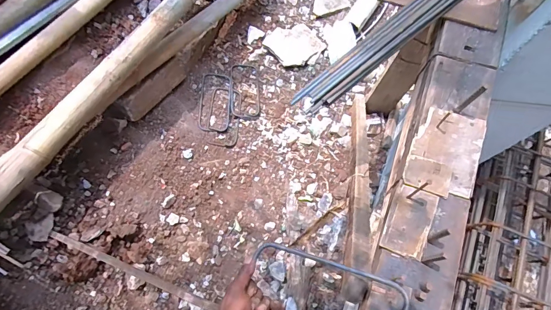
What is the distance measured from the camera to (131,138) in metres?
1.200

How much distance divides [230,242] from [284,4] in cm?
102.2

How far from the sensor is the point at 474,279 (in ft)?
2.796

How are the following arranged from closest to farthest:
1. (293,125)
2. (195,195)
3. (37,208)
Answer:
(37,208) < (195,195) < (293,125)

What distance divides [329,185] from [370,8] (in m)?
0.797

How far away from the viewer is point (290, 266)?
1.209 meters

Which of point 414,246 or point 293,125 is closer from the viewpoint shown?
point 414,246

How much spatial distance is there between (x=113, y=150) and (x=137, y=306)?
1.650 ft

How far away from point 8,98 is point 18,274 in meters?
0.518

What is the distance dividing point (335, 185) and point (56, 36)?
1.060 m

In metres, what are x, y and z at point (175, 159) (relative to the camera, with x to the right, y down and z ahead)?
(-0.350, 0.016, 1.241)

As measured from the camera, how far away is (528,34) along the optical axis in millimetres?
603

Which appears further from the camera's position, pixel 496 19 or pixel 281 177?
pixel 281 177

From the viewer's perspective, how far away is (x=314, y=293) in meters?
1.209

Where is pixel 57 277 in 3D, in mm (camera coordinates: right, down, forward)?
(-630, 355, 1024)

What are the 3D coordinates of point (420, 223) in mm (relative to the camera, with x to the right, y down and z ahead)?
(232, 109, 566)

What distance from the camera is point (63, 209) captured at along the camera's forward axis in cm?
106.7

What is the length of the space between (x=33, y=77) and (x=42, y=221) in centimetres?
44.1

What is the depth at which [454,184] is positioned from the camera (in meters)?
0.590

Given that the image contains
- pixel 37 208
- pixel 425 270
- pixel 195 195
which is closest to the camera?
pixel 425 270

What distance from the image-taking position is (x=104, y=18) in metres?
1.189

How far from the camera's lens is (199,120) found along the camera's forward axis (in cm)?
132.9

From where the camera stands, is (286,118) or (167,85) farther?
(286,118)
